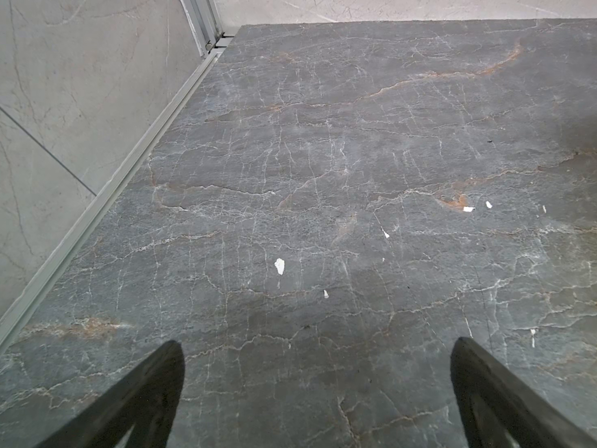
What's the distance to the spot at pixel column 318, row 311 from the camera position?
16.1 cm
What's the distance to the spot at pixel column 236, row 133 from the camera position?
26.0 cm
What's the distance to the spot at pixel column 185, row 273 from the camera position?
18.9 cm
